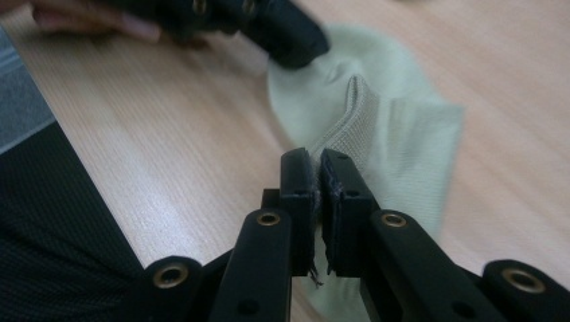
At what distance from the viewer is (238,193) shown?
0.456 feet

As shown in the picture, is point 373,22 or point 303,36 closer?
point 303,36

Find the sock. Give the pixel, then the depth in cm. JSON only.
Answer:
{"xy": [405, 134], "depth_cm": 12.6}

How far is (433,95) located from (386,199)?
0.072m

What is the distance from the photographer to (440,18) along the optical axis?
0.576 ft

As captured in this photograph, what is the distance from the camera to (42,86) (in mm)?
164

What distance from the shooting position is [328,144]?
0.113 meters

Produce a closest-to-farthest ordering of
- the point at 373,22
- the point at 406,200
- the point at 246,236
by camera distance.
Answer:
the point at 246,236 < the point at 406,200 < the point at 373,22

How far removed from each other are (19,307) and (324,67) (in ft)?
0.583

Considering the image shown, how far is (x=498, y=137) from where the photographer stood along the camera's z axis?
146 mm

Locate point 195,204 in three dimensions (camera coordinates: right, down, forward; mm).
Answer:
(-42, 21, 138)

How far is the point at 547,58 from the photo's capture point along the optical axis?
16.2 cm

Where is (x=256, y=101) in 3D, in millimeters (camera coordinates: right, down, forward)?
(-15, -32, 158)

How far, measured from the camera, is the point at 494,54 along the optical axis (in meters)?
0.165

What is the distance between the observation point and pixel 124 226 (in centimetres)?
13.4

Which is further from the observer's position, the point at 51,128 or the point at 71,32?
the point at 71,32

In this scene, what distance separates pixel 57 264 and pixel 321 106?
5.54 inches
